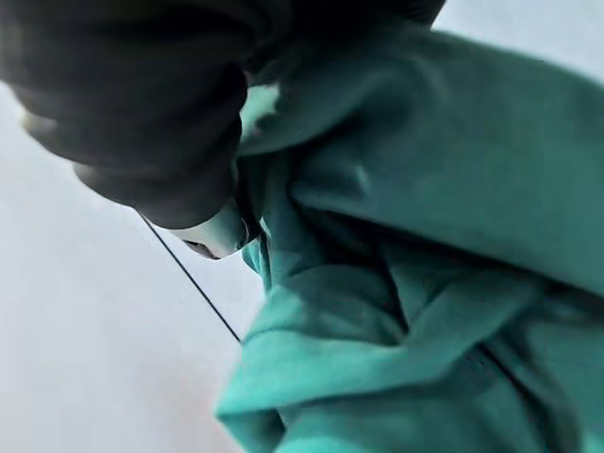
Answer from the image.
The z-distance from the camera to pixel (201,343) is 504 millimetres.
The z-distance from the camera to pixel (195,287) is 502 millimetres.
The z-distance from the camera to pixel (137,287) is 525 millimetres.
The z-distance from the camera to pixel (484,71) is 67 millimetres.
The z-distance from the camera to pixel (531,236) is 76 millimetres.
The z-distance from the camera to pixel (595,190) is 72 millimetres.
